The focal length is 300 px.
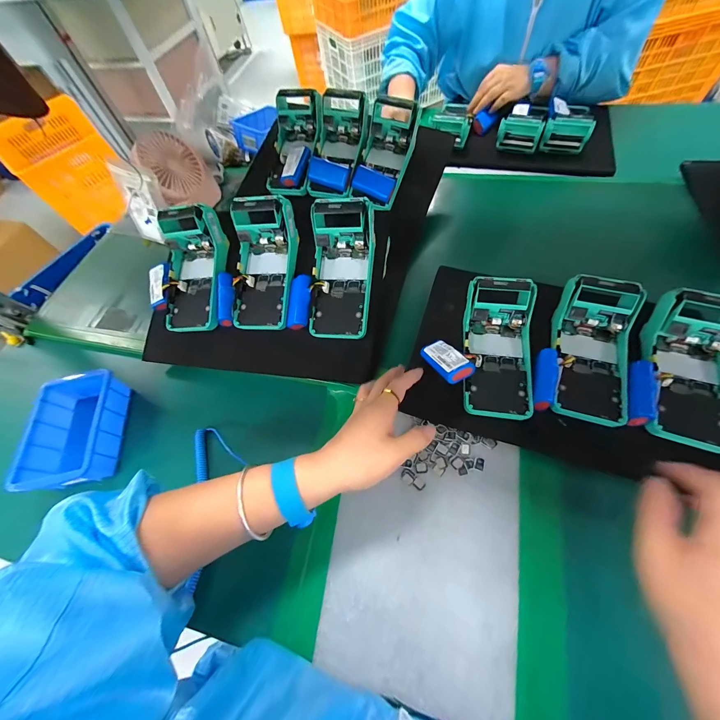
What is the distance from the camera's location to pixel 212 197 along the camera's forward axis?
2.054 feet

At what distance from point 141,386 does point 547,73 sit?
0.950m

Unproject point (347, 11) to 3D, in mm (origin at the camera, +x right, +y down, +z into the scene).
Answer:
(-53, -1526, 1334)

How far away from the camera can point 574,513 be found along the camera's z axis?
324mm

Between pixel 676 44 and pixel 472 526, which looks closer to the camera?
pixel 472 526

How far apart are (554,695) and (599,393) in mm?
284

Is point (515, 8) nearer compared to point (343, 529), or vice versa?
point (343, 529)

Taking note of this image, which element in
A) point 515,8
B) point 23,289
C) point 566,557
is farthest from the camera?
point 23,289

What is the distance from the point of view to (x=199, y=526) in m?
0.240

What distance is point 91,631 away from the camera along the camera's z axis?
0.172 m

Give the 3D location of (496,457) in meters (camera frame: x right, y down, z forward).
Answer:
(0.161, 0.115, 0.358)

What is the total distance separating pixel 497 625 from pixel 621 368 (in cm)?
30.3

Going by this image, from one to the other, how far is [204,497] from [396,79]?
869 mm

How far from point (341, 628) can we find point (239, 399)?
32.3cm

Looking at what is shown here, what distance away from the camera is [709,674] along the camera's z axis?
19.6cm

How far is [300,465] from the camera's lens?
268mm

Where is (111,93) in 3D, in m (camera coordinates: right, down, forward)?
(-0.505, -0.540, 0.619)

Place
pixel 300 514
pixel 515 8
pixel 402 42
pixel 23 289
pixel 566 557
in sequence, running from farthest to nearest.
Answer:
1. pixel 23 289
2. pixel 402 42
3. pixel 515 8
4. pixel 566 557
5. pixel 300 514

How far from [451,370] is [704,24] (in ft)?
6.949

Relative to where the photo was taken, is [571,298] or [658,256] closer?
[571,298]

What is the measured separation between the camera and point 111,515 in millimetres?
225

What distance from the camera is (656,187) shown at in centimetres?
58.6

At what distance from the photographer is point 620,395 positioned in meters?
0.340
